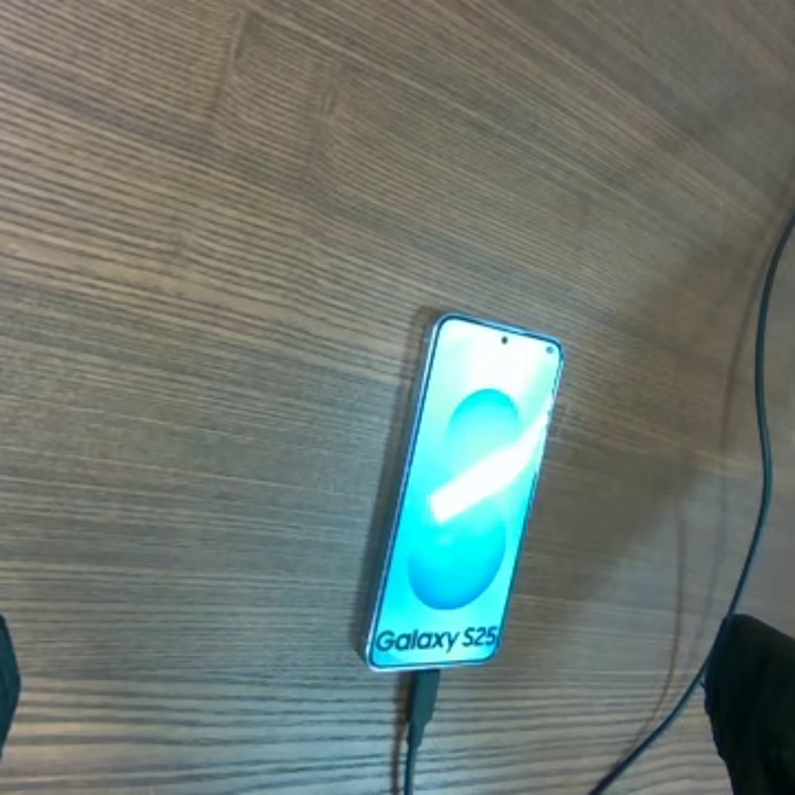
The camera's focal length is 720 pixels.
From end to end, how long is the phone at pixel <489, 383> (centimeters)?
My estimate is 14.5 centimeters.
